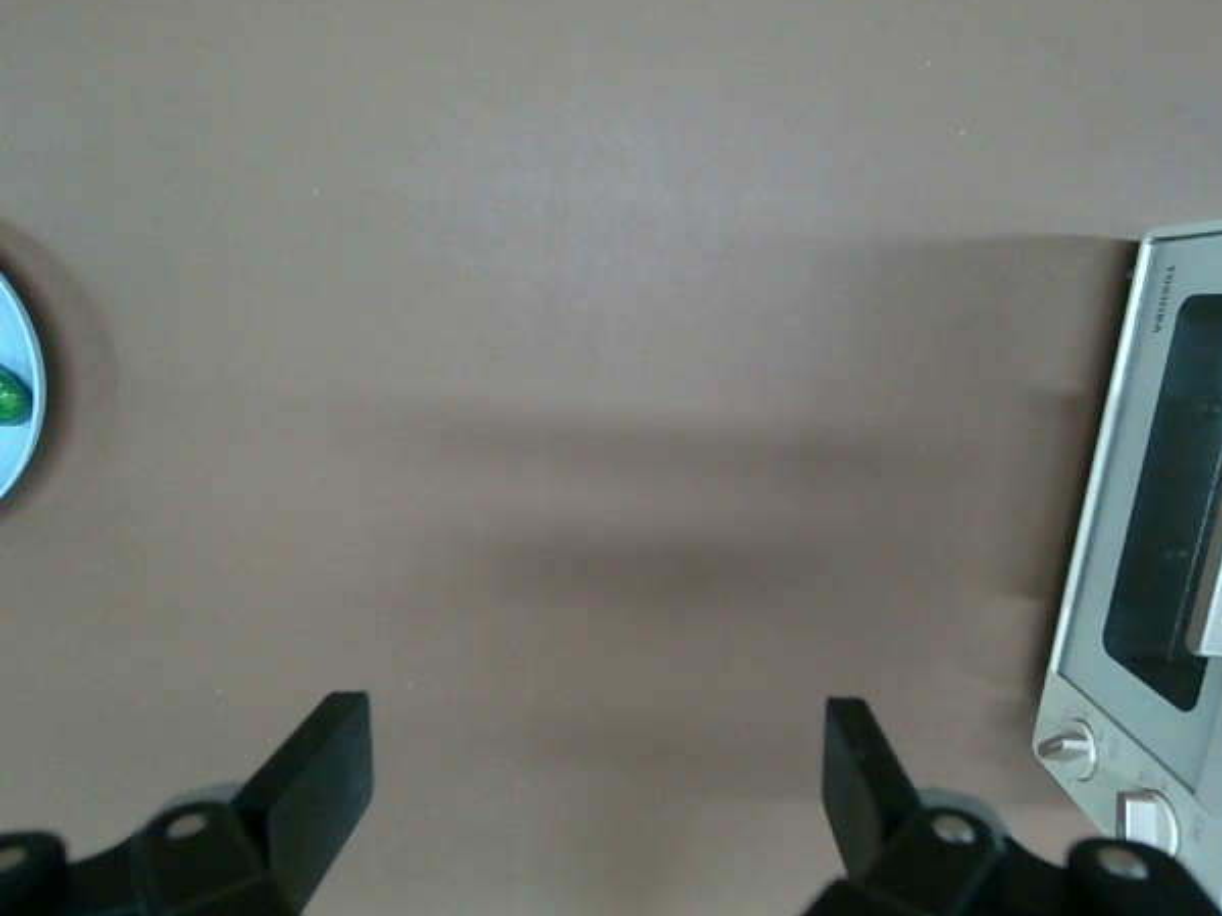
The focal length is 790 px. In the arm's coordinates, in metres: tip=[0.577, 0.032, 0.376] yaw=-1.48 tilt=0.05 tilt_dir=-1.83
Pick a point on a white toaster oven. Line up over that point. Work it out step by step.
White toaster oven: at (1172, 713)
Going straight down, the gripper lands at: (626, 428)
Gap right in the picture ≈ 0.293 m
Gap up in the picture ≈ -0.145 m
Picture right, in the arm's axes = (cos(yaw), sin(yaw)) = (cos(-1.48), sin(-1.48)) = (0.091, -0.996)
Picture up, in the arm's axes = (-sin(yaw), cos(yaw)) = (0.996, 0.091)
Move = gap right * picture right + gap up * picture up = 0.293 * (0.091, -0.996) + (-0.145) * (0.996, 0.091) = (-0.118, -0.305) m
Target = tip + move = (0.577, 0.032) + (-0.118, -0.305) = (0.459, -0.273) m
Distance to move = sqrt((-0.118)^2 + (-0.305)^2) = 0.327 m
Lined up to begin with (within 0.02 m)? 0.327 >= 0.02, so no
